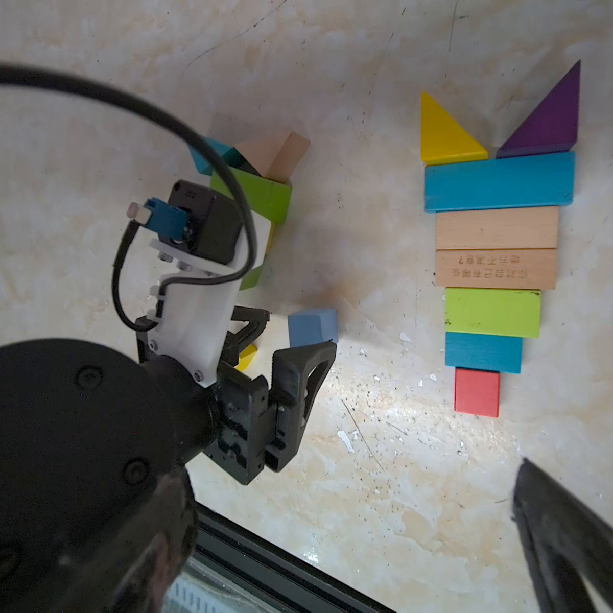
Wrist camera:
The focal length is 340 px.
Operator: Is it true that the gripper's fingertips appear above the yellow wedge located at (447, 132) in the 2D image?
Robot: no
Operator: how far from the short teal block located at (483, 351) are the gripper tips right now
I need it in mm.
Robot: 174
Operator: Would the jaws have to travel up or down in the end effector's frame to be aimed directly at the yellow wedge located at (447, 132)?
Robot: up
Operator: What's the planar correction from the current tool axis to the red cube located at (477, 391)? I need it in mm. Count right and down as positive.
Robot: 89, 78
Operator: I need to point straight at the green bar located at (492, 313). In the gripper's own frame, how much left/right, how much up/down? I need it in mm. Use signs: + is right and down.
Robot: 95, 27
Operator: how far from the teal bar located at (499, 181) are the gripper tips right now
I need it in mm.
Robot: 201
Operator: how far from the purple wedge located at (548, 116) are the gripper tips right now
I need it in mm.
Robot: 213
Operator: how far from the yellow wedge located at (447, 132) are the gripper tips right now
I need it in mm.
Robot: 203
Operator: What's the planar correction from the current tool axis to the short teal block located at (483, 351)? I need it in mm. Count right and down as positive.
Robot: 92, 52
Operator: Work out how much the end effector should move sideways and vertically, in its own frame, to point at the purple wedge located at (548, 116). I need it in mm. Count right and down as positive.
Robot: 113, -86
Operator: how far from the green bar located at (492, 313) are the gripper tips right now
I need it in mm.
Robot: 175
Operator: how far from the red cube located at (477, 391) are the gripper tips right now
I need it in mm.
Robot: 175
